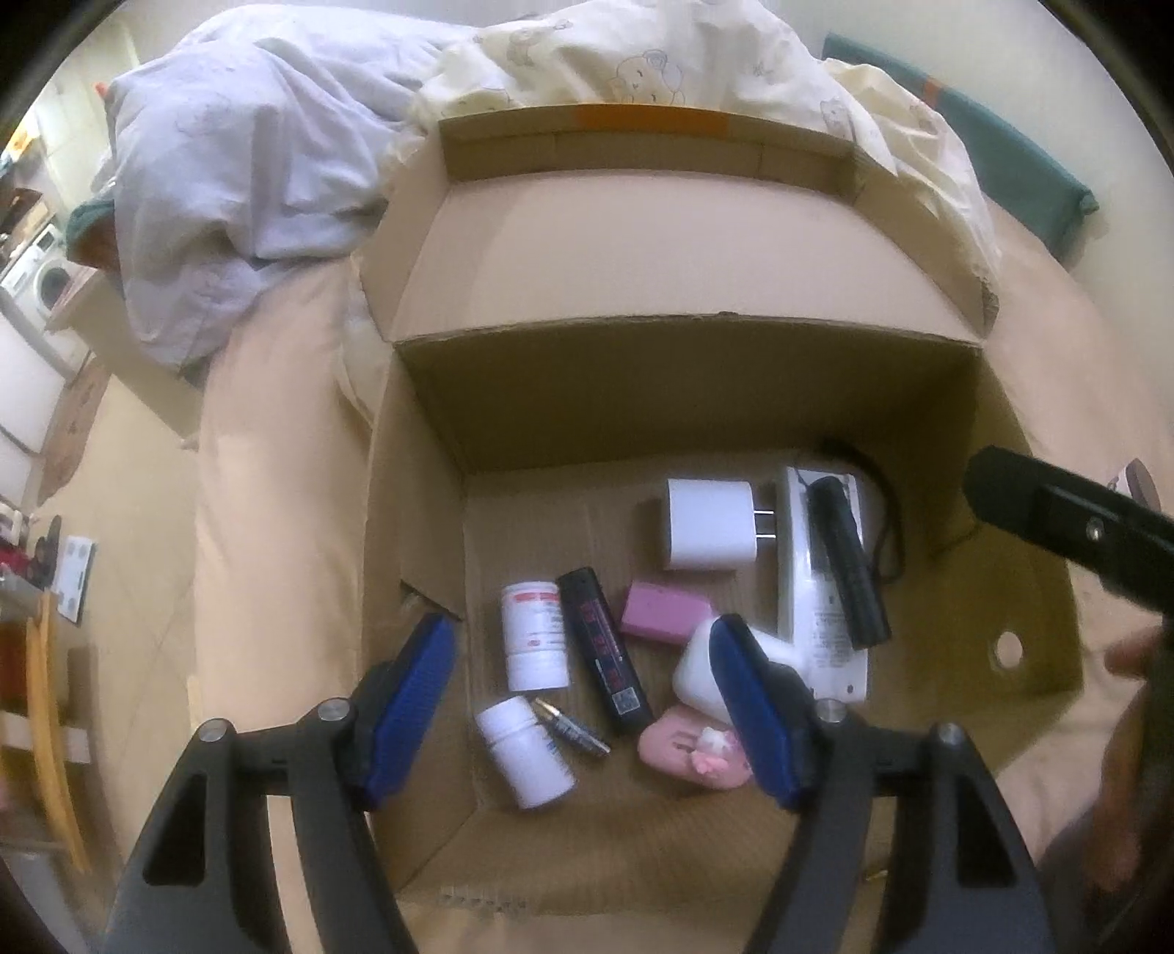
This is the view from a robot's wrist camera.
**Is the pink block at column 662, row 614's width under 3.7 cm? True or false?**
true

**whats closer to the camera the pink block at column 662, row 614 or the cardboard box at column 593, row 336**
the cardboard box

